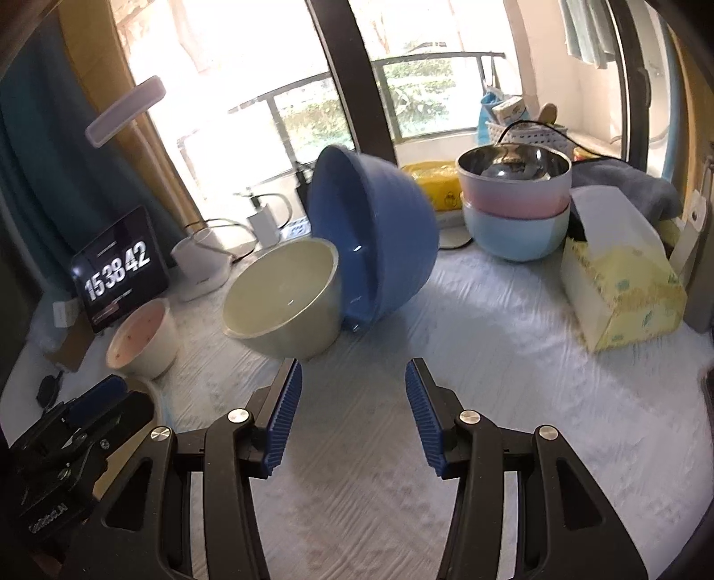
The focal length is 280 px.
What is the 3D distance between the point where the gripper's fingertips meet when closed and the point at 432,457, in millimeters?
65

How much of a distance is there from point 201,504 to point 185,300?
32.6 centimetres

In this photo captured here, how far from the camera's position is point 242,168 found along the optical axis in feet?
5.781

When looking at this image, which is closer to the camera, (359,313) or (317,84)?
(359,313)

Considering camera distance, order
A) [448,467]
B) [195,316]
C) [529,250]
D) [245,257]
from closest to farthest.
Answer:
[448,467] → [529,250] → [195,316] → [245,257]

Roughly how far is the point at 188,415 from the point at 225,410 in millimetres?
51

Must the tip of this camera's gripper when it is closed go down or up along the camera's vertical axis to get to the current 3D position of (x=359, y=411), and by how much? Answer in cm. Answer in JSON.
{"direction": "down", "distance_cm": 5.3}

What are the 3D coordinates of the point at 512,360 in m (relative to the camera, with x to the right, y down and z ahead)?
(0.121, 0.053, 0.179)

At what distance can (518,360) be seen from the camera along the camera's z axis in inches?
6.97

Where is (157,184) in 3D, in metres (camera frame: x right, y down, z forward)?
(-0.339, -0.185, 0.360)

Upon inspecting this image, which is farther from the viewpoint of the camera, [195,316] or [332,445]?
[195,316]

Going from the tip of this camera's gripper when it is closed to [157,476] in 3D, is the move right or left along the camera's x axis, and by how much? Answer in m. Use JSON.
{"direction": "left", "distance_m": 0.051}

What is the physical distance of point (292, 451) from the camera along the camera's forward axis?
0.178m

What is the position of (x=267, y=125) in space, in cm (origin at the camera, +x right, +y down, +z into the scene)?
(-59.5, -114.5, 158.1)

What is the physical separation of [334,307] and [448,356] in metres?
0.098

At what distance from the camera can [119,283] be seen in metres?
0.387

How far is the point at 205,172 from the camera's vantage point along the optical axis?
172.2 cm

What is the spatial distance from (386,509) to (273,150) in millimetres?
2033

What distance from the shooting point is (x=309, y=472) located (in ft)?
0.533

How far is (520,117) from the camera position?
0.817ft

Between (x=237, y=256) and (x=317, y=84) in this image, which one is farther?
(x=317, y=84)

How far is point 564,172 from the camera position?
17.8 cm

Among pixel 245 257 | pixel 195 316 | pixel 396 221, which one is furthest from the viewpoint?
pixel 245 257

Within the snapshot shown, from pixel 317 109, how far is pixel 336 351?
6.102 feet

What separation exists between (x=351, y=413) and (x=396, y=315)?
10.0cm

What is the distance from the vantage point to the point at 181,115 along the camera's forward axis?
1.410 m

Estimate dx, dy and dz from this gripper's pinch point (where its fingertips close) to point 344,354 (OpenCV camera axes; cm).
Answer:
(-0.8, 1.9, 10.7)
